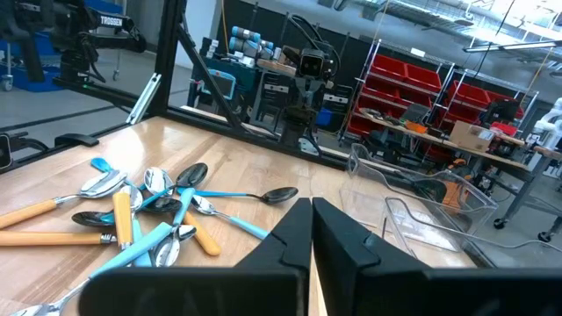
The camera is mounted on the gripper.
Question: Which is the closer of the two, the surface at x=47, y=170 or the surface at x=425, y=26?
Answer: the surface at x=47, y=170

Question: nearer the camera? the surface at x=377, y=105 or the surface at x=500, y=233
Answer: the surface at x=500, y=233

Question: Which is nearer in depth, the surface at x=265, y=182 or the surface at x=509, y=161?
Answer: the surface at x=265, y=182

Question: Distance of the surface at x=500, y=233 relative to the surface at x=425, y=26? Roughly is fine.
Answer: 316 cm

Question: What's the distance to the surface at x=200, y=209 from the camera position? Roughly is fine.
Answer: 40 cm

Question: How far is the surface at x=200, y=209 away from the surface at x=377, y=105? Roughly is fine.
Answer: 405 cm

